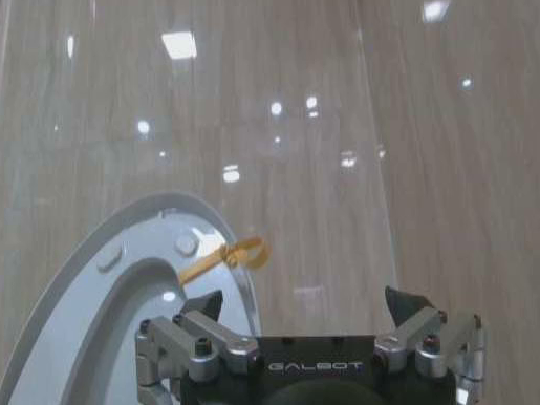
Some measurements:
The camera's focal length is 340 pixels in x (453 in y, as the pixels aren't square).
<question>Which one is deeper in the image, the lid at (111, 326) or the point at (293, 49)?
a. the point at (293, 49)
b. the lid at (111, 326)</question>
<answer>a.</answer>
<question>How far does the point at (285, 76) lie from the point of view of this shot?
a. 0.883 meters
b. 1.724 meters</question>
<answer>a.</answer>
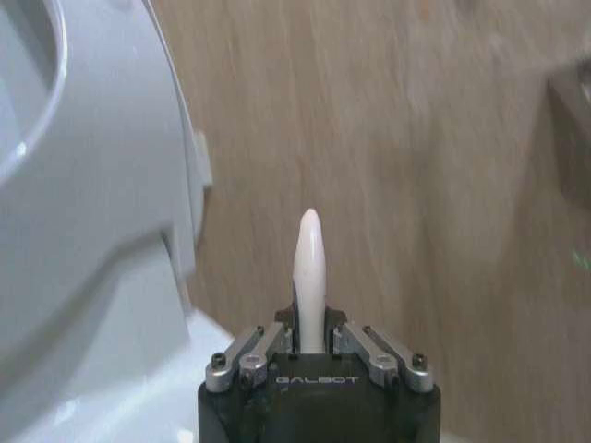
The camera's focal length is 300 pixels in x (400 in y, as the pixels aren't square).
<question>Which one is deeper in the image, the slim toilet brush at (310, 278) or the point at (573, 292)?
a. the point at (573, 292)
b. the slim toilet brush at (310, 278)</question>
<answer>a.</answer>
<question>How far does the point at (104, 243) lie from the point of view of this shot?
a. 0.338 meters
b. 0.225 meters</question>
<answer>b.</answer>
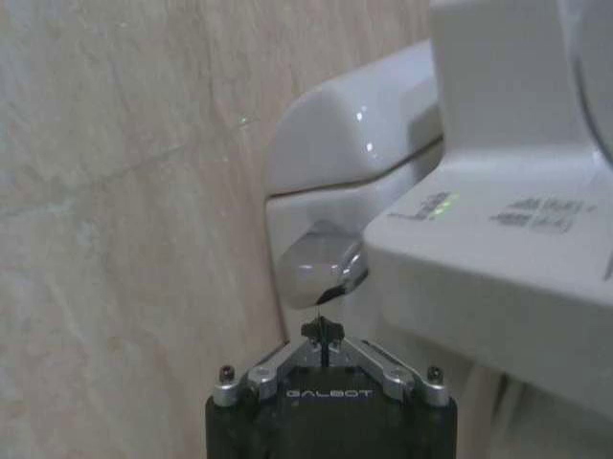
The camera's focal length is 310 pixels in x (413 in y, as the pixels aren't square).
<question>Which one is deeper in the image, the point at (478, 101) or the point at (251, 196)?
a. the point at (251, 196)
b. the point at (478, 101)</question>
<answer>a.</answer>
<question>How far does the point at (17, 65) lie from the point of view of this shot?
a. 0.246 meters
b. 0.443 meters
c. 0.137 meters
d. 0.797 meters</question>
<answer>a.</answer>
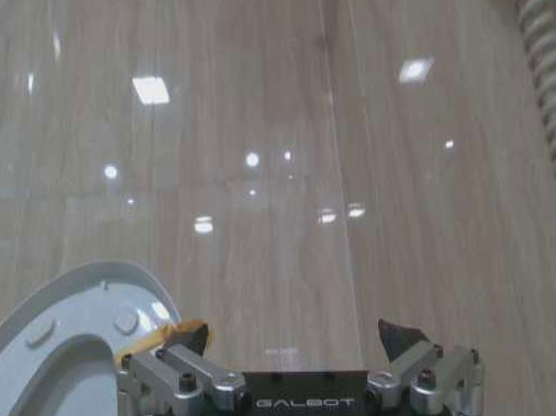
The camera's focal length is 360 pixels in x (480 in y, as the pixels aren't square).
<question>Which one is deeper in the image, the point at (162, 123) or the lid at (25, 396)?
a. the lid at (25, 396)
b. the point at (162, 123)</question>
<answer>b.</answer>
<question>How far does the point at (137, 110) lie from the point of view of this shot?
a. 0.648 meters
b. 1.272 meters
c. 1.782 meters
d. 0.908 meters</question>
<answer>d.</answer>
